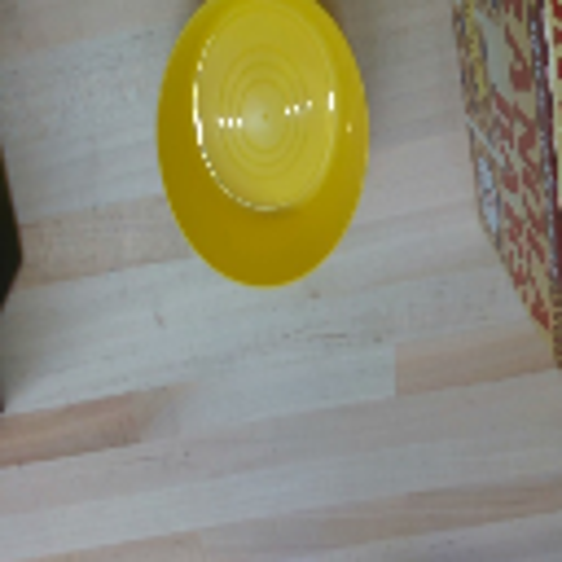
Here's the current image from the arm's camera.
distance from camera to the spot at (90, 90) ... 0.304 m
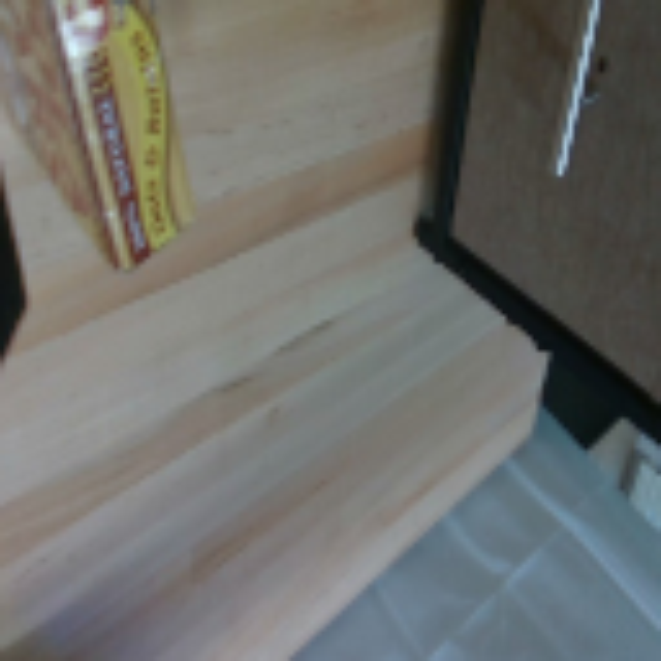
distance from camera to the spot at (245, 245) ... 0.413 m
